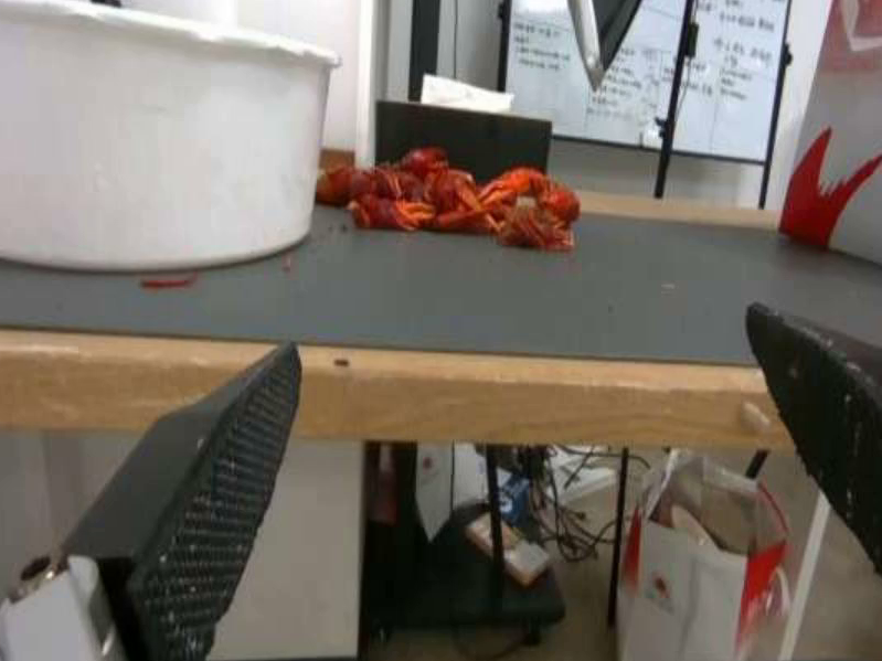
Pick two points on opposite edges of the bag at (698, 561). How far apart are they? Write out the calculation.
Actual size ≈ 28.9 cm
Endpoints: (623, 561), (782, 561)
Apparent size = 782 − 623 = 159 px
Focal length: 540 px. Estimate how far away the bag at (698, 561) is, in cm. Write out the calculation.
Distance from the camera = focal length × actual size ÷ apparent size = 540 × 28.9 ÷ 159 = 98.2 cm
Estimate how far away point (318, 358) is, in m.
0.202
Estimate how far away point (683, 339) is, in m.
0.262
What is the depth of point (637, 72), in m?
2.694
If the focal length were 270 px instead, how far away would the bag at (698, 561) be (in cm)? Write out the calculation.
Distance from the camera = focal length × actual size ÷ apparent size = 270 × 28.9 ÷ 159 = 49.1 cm
